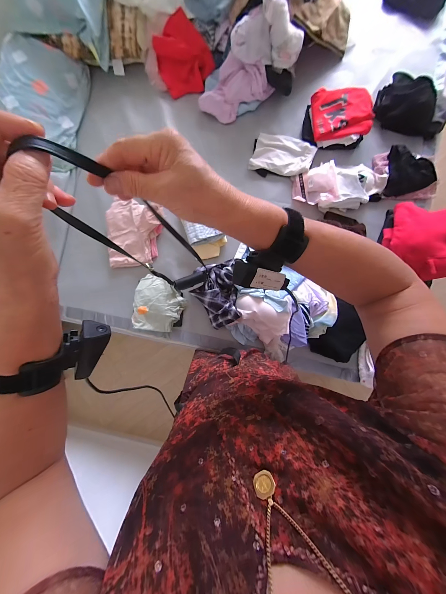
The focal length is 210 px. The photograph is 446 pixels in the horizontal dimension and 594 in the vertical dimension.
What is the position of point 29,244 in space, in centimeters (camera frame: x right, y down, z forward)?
(-13.4, -3.6, 14.5)

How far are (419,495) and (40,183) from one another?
34.3cm

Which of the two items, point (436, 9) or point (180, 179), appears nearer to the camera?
point (180, 179)

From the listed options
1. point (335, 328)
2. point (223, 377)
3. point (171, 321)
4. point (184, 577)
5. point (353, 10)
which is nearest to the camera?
point (184, 577)

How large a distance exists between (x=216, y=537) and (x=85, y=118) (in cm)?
150.8

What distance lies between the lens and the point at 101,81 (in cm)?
101.2

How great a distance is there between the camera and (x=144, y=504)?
215mm

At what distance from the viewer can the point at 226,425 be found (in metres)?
0.26

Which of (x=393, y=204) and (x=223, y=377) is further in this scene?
(x=393, y=204)

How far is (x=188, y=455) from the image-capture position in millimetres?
245

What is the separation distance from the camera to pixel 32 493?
20.5 centimetres

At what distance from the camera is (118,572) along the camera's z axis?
176mm

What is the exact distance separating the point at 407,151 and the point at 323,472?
1243 millimetres

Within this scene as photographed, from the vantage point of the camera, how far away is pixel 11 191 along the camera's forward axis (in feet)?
0.44

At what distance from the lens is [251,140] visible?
0.96 m

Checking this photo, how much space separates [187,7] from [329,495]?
1534 millimetres

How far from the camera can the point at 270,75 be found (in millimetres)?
880

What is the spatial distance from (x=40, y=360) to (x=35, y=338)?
0.088 feet

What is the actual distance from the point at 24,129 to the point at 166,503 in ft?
1.11

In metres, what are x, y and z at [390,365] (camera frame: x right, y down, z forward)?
(0.175, 0.072, 0.219)

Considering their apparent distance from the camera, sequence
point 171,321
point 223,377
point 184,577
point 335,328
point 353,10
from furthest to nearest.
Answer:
point 353,10
point 171,321
point 335,328
point 223,377
point 184,577

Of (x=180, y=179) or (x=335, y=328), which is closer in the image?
(x=180, y=179)

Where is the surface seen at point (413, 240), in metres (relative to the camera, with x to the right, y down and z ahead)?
(0.694, -0.207, 0.760)
